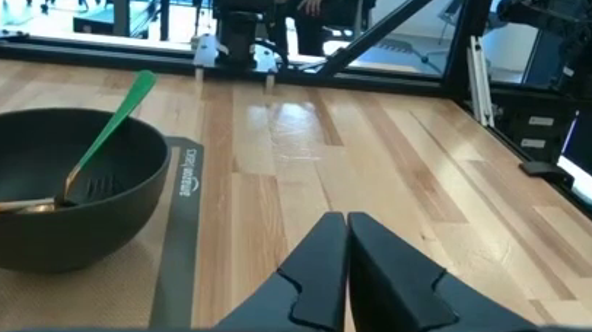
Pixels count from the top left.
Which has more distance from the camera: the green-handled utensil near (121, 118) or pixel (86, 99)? pixel (86, 99)
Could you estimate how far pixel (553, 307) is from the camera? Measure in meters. 0.348
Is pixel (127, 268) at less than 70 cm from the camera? yes
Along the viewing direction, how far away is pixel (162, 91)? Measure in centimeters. 64.6
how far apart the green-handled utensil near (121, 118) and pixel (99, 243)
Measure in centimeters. 11.4
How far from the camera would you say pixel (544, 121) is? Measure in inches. 31.6
